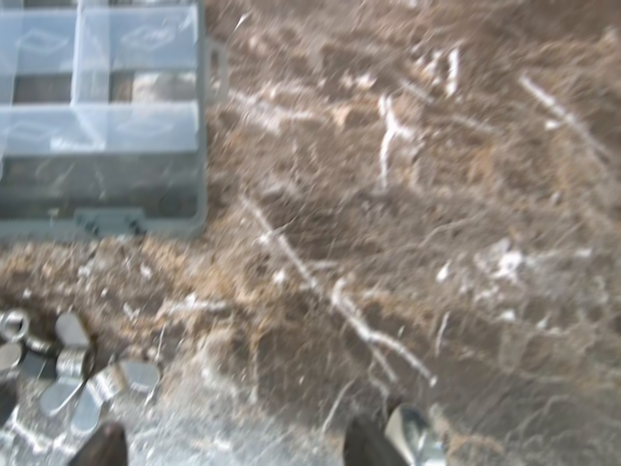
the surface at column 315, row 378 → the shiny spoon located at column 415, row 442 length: 62 mm.
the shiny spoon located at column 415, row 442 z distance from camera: 218 mm.
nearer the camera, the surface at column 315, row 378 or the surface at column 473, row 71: The surface at column 315, row 378.
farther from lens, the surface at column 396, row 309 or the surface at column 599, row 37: The surface at column 599, row 37.
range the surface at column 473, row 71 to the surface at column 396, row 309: 191 mm.
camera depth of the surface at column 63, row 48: 220 mm.
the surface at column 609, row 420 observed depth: 268 mm.
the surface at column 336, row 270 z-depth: 253 mm.
